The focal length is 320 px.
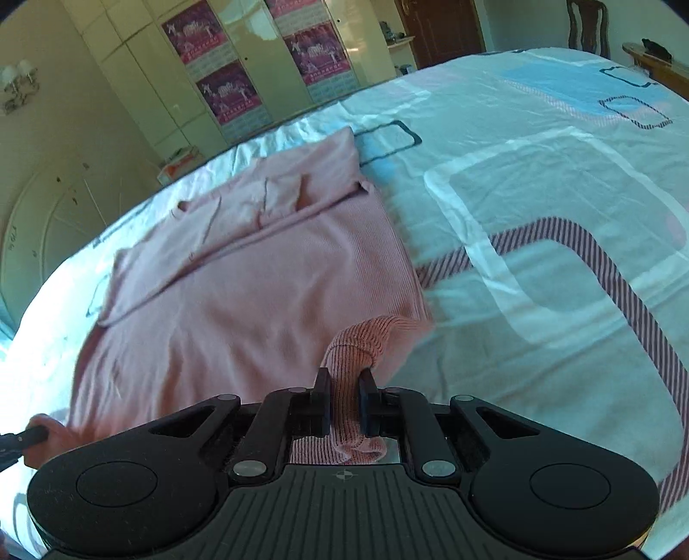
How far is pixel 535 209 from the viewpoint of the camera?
0.251 m

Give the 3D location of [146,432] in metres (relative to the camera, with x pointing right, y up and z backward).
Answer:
(-0.048, -0.032, -0.062)

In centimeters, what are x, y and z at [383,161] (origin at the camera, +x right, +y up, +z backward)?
(4.9, 17.5, -38.4)

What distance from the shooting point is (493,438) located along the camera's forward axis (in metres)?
0.064

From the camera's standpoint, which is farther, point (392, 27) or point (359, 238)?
point (392, 27)

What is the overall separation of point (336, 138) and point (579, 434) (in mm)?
477

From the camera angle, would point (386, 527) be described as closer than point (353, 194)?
Yes

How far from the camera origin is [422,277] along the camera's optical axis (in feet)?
0.836

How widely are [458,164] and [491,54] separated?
50.8 centimetres

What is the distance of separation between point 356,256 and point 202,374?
0.179 meters

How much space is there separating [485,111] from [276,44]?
229.4 cm

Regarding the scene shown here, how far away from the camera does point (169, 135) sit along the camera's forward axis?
2.138 meters

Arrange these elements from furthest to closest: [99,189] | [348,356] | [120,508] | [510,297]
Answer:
[99,189], [510,297], [348,356], [120,508]

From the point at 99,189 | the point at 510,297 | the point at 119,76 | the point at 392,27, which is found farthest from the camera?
the point at 392,27

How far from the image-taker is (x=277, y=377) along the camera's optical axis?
23.9cm

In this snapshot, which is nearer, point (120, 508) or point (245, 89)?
point (120, 508)

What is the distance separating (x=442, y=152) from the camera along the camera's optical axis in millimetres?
351

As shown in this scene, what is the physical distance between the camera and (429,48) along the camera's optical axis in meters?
2.339

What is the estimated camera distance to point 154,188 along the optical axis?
201.0cm

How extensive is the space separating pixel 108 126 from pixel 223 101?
0.935 metres

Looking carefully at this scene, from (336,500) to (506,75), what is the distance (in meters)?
0.678

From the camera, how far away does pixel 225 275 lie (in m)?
0.350

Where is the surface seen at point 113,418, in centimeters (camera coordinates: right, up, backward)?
(-26.7, -13.9, -28.1)
